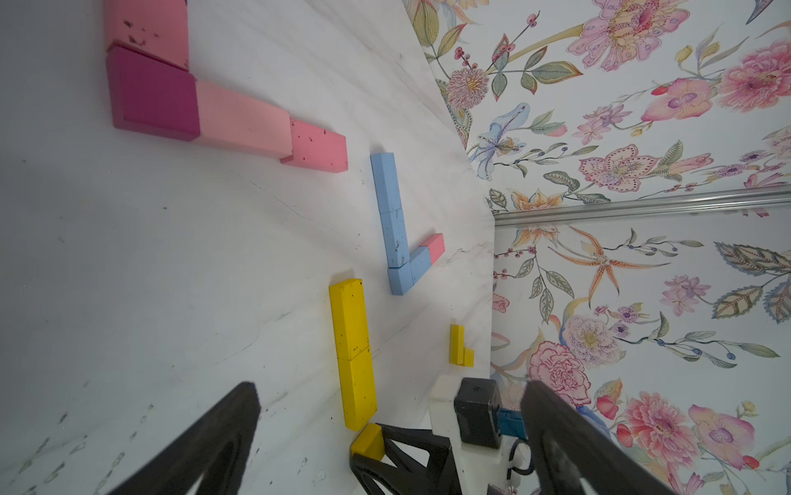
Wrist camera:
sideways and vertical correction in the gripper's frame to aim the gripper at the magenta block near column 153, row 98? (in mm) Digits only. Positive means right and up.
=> (-110, 85)
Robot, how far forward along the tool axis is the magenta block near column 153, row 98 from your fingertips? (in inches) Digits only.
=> 3.2
